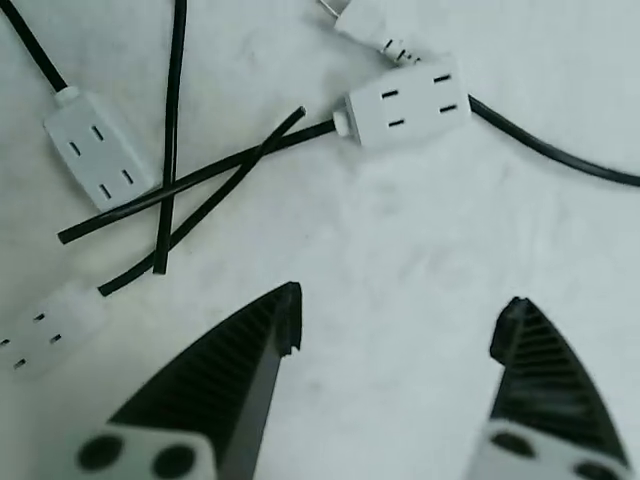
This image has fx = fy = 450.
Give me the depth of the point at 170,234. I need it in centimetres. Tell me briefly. Relative to the camera, the point at 170,234 sits at a depth of 21.1 centimetres.
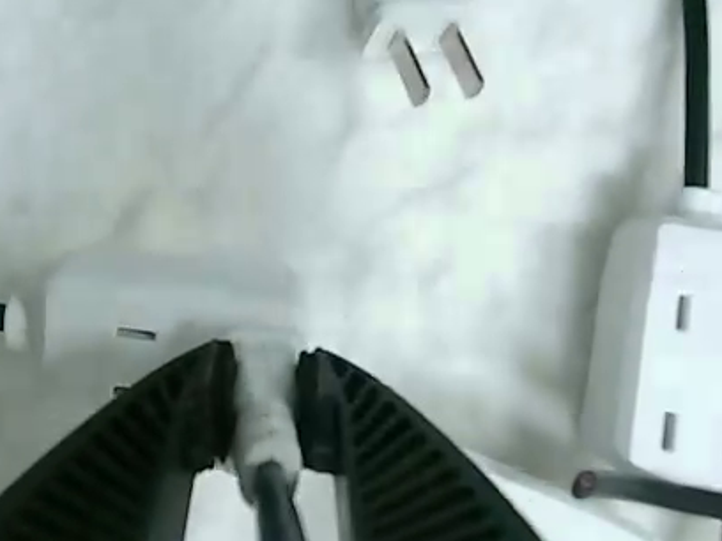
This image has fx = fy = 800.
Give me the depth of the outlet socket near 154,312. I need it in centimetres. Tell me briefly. Relative to the camera, the outlet socket near 154,312 sits at a depth of 14.4 centimetres.
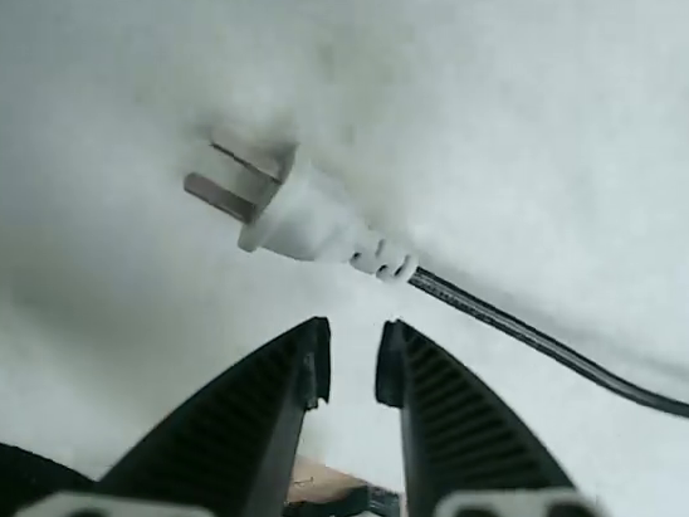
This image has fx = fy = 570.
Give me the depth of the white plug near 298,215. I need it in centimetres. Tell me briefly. Relative to the camera, the white plug near 298,215 sits at a depth of 13.7 centimetres.
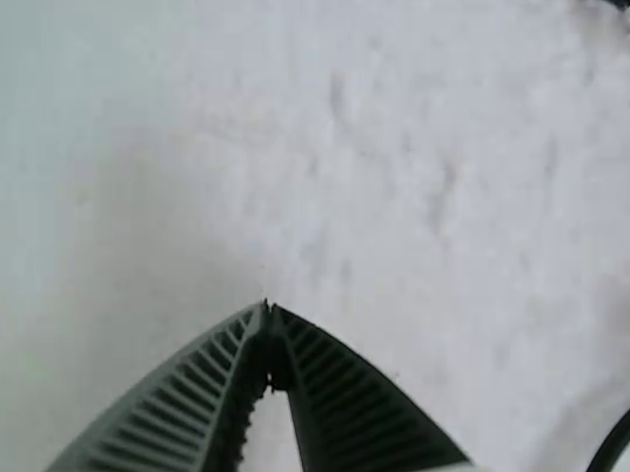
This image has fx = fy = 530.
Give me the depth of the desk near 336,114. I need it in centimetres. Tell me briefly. Relative to the camera, the desk near 336,114 sits at a depth of 17.7 centimetres.
